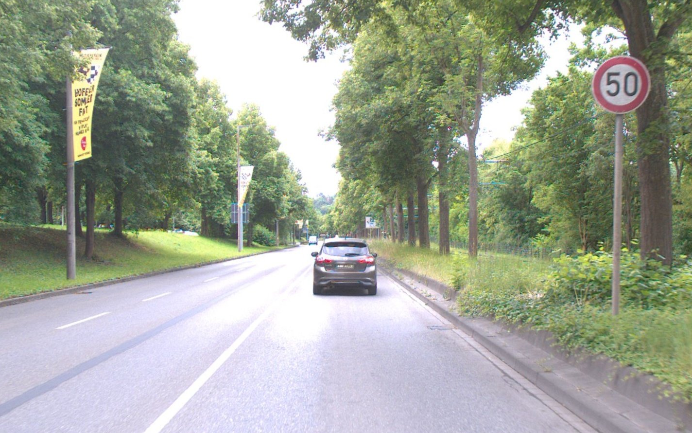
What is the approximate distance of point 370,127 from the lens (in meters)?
34.3

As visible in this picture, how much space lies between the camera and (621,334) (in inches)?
302

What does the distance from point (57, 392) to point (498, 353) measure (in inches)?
220

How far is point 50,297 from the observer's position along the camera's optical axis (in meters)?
21.6

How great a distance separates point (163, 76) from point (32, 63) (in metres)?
16.0

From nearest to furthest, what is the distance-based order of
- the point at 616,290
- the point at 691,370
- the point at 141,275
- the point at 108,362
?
1. the point at 691,370
2. the point at 108,362
3. the point at 616,290
4. the point at 141,275

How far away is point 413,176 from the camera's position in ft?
149

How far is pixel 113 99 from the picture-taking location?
31.6m

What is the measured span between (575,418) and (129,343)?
676 centimetres

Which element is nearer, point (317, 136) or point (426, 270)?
point (426, 270)

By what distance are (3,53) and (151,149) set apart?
1501 centimetres

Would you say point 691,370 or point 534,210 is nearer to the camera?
point 691,370

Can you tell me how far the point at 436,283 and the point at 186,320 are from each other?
872 cm

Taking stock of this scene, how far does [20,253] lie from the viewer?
104 feet

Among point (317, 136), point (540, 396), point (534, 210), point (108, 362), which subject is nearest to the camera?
point (540, 396)

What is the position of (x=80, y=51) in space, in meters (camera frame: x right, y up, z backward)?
(-7.13, 4.23, -21.32)

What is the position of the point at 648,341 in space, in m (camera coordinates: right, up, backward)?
(2.88, -1.13, -7.41)

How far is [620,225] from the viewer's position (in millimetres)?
51854

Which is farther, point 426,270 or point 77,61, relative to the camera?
point 426,270

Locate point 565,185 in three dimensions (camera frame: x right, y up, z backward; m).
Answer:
(15.99, 2.17, -56.88)

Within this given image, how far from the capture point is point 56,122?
106ft

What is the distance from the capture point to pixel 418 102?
32944 millimetres

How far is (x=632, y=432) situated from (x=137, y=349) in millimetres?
6923
